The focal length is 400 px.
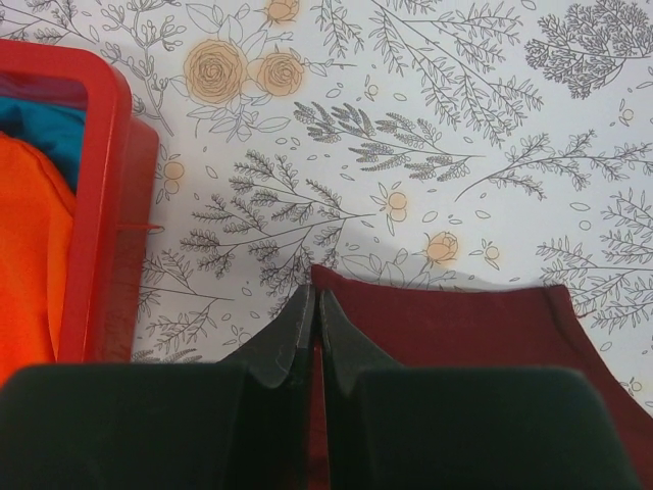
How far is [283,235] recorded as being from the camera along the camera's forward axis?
24.4 cm

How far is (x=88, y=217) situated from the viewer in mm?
172

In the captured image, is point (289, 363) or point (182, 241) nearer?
point (289, 363)

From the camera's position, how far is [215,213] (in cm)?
24.7

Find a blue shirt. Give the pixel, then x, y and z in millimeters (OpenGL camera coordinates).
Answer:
(41, 123), at (-150, 68, -214)

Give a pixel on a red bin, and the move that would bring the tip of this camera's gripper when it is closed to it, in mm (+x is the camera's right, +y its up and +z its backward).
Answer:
(107, 204), offset (-91, 37, -25)

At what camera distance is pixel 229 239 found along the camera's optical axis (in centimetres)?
24.7

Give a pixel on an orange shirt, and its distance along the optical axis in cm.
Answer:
(31, 265), 19.9 cm

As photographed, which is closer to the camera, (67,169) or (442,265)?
(67,169)

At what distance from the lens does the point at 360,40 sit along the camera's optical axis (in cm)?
23.6

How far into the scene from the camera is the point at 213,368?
3.4 centimetres

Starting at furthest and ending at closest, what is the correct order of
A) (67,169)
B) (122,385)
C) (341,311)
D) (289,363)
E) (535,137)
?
1. (535,137)
2. (67,169)
3. (341,311)
4. (289,363)
5. (122,385)

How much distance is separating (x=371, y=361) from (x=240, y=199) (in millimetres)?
182

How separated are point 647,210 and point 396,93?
160 millimetres

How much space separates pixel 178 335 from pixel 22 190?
0.381ft

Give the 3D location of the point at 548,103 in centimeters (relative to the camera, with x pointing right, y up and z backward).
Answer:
(13.3, 8.4, -22.9)

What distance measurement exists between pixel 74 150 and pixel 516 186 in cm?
24.5

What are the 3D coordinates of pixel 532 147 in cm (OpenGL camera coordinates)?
(12.4, 5.9, -23.1)

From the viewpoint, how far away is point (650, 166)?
0.226 metres

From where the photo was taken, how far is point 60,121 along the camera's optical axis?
0.696 feet
